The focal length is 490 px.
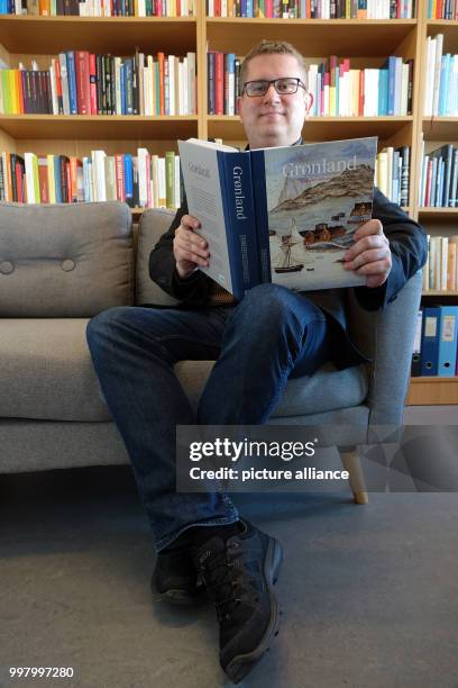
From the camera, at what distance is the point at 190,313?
99 centimetres

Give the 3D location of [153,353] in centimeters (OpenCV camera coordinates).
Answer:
(-13, 2, 86)

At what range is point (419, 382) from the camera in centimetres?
202

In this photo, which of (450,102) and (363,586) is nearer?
(363,586)

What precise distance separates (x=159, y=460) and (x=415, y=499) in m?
0.68

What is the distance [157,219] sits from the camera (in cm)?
138

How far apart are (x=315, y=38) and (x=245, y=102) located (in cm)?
126

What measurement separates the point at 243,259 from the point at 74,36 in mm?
1733

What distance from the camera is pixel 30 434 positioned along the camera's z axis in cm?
94

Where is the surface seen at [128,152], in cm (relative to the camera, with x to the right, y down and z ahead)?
(-46, -88, 225)

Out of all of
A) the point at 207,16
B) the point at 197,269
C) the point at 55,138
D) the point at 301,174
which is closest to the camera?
the point at 301,174

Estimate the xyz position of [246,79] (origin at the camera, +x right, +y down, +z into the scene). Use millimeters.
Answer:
(37, -567, 1044)

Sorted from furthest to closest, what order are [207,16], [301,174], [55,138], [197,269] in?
1. [55,138]
2. [207,16]
3. [197,269]
4. [301,174]

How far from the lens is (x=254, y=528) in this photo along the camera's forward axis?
2.53ft

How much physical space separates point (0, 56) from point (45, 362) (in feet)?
5.77

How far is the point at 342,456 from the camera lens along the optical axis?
3.66ft

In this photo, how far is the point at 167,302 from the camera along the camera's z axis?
1.34 meters

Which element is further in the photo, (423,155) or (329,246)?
(423,155)

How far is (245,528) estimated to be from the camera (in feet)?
2.49

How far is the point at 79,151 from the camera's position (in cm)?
222

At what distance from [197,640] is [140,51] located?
218cm

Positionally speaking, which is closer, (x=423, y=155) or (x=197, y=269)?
(x=197, y=269)

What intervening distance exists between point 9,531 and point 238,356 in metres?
0.64
